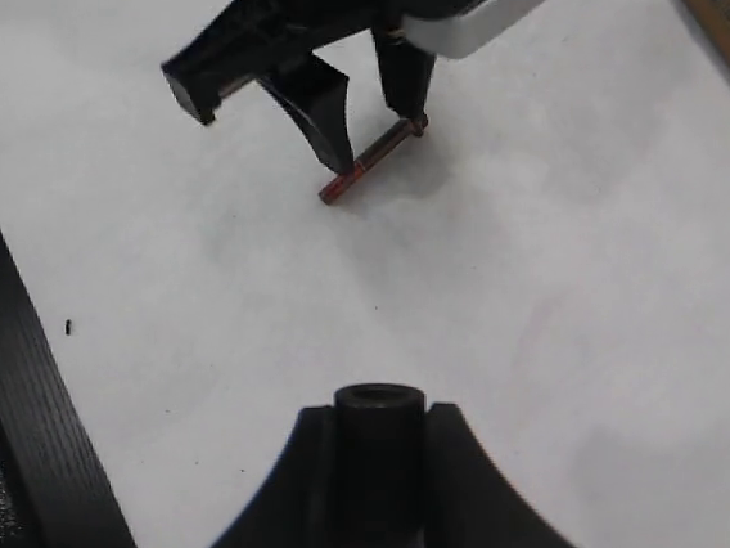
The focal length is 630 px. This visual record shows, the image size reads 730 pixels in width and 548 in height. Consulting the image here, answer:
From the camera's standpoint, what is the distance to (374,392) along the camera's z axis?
122mm

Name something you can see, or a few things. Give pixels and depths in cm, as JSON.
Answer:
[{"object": "sleeve", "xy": [378, 503], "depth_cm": 10.9}]

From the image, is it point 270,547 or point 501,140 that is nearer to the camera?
point 270,547

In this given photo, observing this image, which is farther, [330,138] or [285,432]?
[285,432]

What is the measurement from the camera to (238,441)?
1.051ft

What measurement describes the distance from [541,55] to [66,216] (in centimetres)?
27.3

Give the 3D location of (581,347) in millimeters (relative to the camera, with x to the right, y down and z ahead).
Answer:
(107, 36, 314)

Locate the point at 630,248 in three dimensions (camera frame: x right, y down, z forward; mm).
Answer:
(134, -13, 321)

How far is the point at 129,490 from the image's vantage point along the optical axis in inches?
12.61

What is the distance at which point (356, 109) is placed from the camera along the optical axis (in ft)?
1.14

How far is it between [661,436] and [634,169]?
134 millimetres

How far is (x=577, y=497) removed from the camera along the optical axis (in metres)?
0.30

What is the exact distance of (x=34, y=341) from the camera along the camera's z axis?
1.109 ft

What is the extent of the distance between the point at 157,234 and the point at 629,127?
0.26 metres

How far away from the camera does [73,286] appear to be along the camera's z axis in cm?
34.1

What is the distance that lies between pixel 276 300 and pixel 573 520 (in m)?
0.18

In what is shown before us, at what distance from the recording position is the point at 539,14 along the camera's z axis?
348 millimetres

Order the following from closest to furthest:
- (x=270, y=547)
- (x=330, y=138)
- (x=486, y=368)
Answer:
(x=270, y=547), (x=330, y=138), (x=486, y=368)
